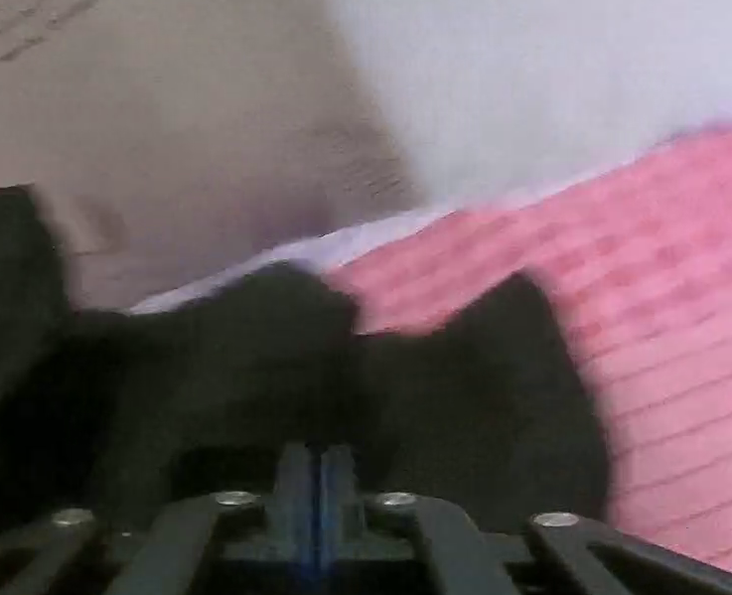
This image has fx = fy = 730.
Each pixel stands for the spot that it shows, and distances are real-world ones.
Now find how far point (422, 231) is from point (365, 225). around 0.060 m
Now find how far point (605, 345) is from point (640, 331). around 0.017 m
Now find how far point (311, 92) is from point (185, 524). around 0.434 m
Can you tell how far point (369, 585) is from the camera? around 0.086 m
